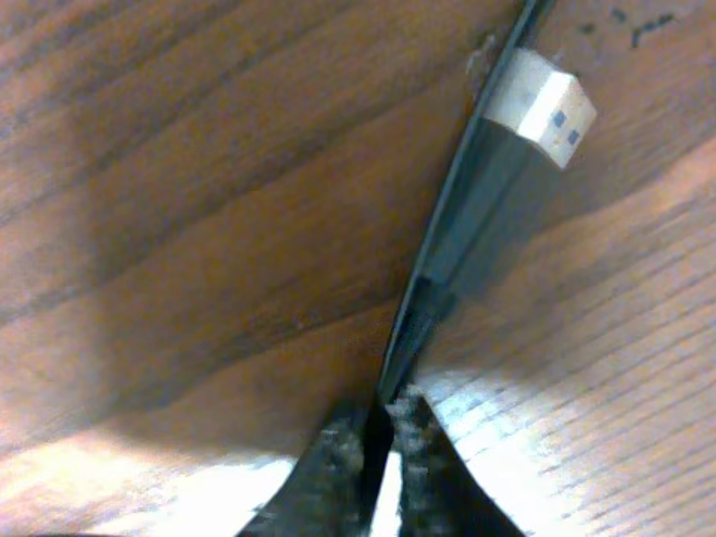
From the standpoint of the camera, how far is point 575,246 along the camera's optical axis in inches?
3.66

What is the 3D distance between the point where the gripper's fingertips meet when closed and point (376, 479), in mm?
12

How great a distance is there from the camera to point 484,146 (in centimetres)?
8.8

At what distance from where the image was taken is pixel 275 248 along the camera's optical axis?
0.297 feet

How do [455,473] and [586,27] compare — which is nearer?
[455,473]

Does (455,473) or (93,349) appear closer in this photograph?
(455,473)

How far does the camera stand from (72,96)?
0.08 metres

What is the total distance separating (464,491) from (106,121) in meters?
0.08

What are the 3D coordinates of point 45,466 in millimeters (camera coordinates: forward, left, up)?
(98, 63, -40)

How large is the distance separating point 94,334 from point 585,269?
9.6 centimetres

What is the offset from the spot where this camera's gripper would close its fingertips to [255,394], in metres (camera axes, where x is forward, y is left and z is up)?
(0.002, 0.022, 0.009)

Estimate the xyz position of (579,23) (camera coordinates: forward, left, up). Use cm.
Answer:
(8.4, -3.9, 4.3)

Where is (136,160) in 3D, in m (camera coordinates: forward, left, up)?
(0.086, 0.039, 0.019)

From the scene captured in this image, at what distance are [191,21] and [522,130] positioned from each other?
6.1 cm

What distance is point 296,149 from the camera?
0.09 metres

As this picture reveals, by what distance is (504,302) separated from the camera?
0.311 ft

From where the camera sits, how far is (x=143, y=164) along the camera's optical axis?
8.6cm

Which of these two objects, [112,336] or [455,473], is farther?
[112,336]

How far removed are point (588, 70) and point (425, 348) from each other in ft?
0.20

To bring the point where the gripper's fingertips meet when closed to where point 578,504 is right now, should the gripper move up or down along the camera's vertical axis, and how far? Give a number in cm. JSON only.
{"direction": "down", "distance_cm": 1.8}

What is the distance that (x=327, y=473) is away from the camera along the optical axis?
0.07 m

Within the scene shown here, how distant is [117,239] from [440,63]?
67 millimetres

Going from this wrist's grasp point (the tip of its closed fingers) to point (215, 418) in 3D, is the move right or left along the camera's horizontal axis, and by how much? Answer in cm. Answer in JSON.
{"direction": "left", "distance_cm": 3.0}

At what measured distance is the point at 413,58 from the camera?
8.4cm

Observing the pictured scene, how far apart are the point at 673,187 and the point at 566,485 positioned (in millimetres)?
66
